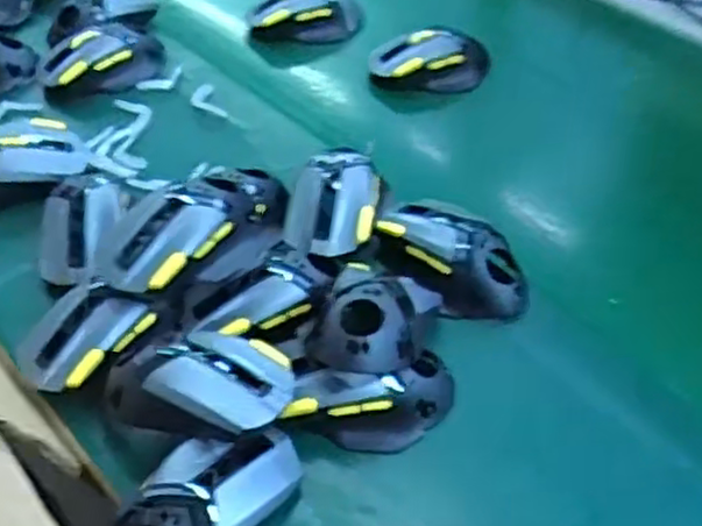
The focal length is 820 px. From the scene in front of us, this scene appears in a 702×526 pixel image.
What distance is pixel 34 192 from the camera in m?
0.620

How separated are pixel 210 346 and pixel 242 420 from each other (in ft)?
0.177

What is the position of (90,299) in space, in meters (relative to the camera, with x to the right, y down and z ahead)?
(-0.164, 0.023, 0.508)

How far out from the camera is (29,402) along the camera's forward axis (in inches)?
19.04

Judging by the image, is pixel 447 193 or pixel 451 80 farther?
pixel 447 193

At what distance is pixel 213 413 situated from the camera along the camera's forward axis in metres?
0.440

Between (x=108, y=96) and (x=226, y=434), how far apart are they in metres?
0.390

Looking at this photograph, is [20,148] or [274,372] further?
[20,148]

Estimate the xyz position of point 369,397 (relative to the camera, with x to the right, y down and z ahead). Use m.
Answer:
(0.011, 0.078, 0.474)

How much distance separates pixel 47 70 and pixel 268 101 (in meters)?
0.201

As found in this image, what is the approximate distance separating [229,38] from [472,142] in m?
0.407

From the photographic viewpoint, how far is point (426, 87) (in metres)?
0.749

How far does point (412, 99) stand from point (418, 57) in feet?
0.182

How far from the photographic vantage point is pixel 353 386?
0.473 m

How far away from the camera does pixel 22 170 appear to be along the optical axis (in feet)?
2.013

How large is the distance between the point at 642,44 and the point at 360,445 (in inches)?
26.58

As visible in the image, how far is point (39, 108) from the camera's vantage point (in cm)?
69.8

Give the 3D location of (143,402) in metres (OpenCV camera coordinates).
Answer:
(-0.115, 0.077, 0.449)

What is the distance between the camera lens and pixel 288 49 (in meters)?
0.825

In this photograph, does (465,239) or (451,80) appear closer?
(465,239)

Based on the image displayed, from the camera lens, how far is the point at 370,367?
46.3cm

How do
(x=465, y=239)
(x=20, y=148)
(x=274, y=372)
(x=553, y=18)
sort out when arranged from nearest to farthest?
1. (x=274, y=372)
2. (x=465, y=239)
3. (x=20, y=148)
4. (x=553, y=18)

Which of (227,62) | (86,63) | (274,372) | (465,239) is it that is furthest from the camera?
(227,62)
